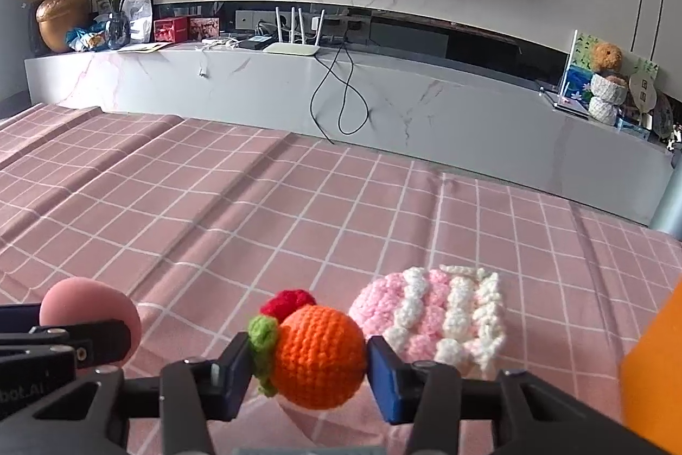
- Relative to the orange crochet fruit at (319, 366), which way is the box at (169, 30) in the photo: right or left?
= left
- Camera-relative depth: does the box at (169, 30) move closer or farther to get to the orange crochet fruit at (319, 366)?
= closer
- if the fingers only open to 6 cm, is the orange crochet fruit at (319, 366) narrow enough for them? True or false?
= true
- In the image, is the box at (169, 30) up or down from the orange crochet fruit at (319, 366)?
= up
